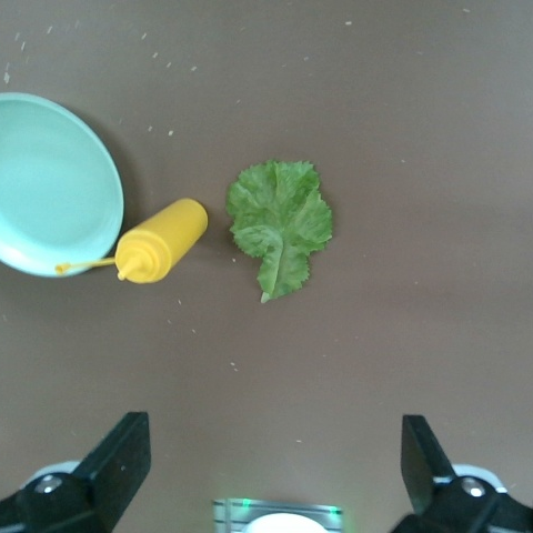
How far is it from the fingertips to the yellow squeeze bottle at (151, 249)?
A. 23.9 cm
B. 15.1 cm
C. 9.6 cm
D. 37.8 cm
A. 23.9 cm
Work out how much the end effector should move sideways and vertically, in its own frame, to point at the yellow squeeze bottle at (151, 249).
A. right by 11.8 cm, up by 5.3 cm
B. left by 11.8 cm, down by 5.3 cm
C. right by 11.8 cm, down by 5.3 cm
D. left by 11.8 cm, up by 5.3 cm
D. left by 11.8 cm, up by 5.3 cm
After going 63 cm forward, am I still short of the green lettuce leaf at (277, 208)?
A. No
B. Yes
A. No
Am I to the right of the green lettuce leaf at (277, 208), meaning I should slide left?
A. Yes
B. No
A. Yes
